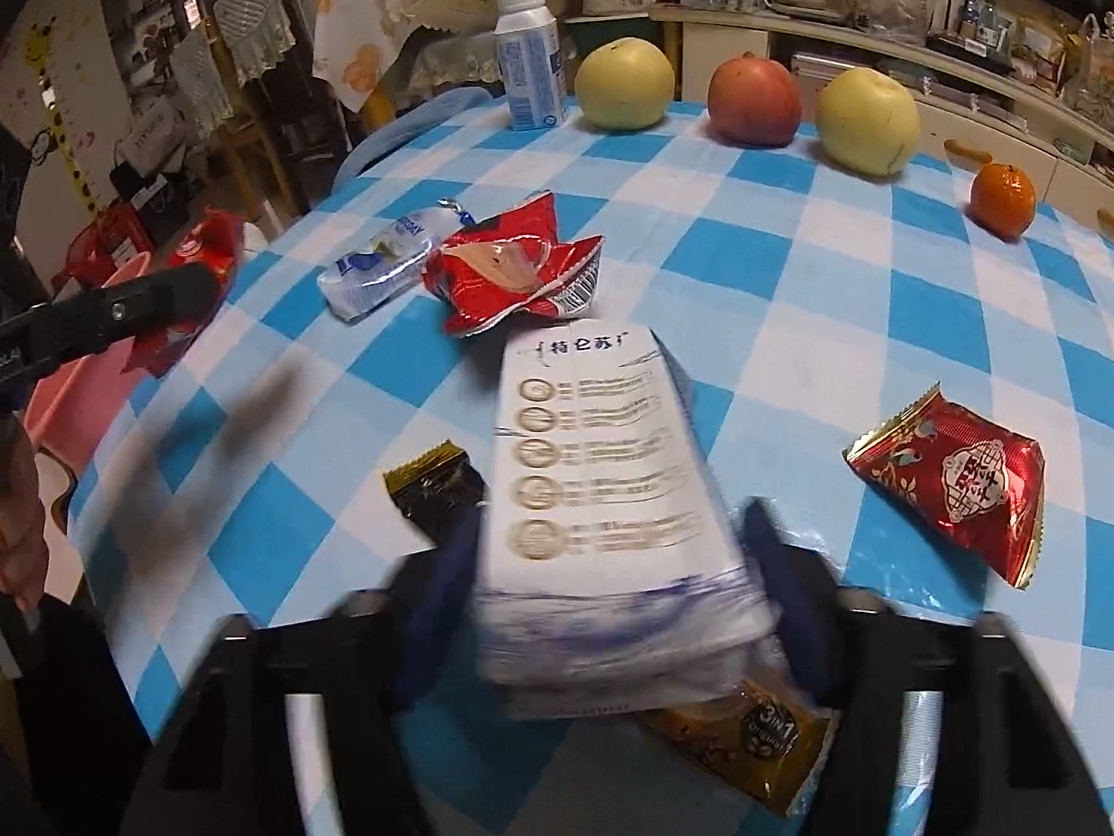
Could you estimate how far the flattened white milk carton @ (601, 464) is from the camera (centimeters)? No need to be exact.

11 centimetres.

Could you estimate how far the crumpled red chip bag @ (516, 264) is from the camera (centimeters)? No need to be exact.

18 centimetres.

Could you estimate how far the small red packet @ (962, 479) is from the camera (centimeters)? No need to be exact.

12 centimetres.

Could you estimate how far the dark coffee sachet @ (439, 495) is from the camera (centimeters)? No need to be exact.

15 centimetres.

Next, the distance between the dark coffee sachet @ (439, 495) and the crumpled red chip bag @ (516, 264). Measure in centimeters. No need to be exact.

Looks like 9 centimetres.

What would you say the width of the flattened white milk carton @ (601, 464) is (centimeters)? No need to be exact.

Close to 5 centimetres.

